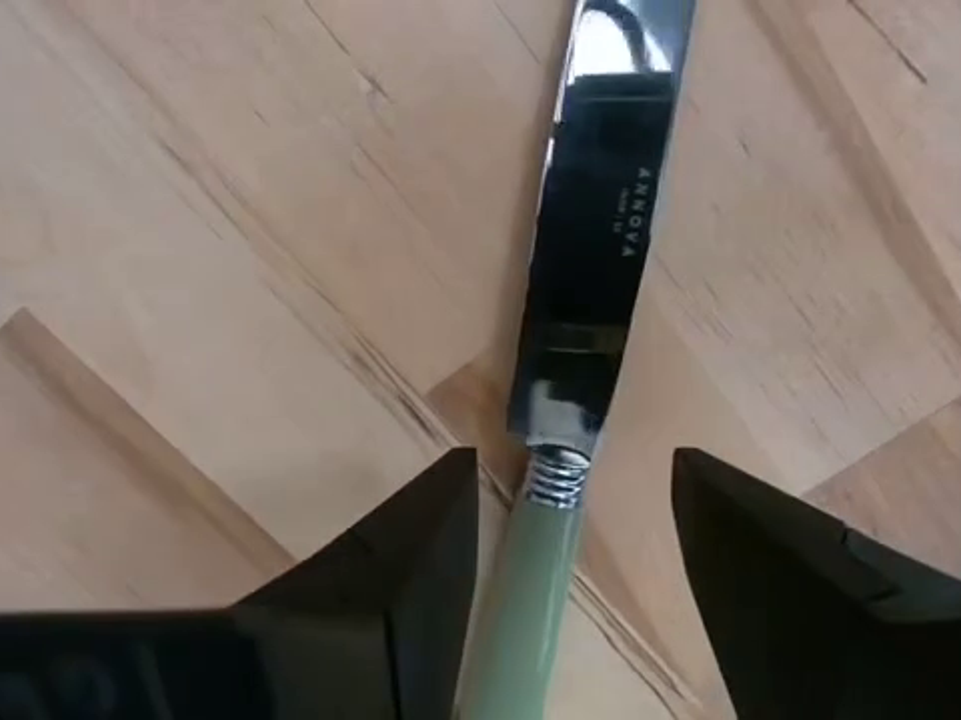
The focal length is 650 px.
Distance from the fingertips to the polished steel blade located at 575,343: 22 millimeters.
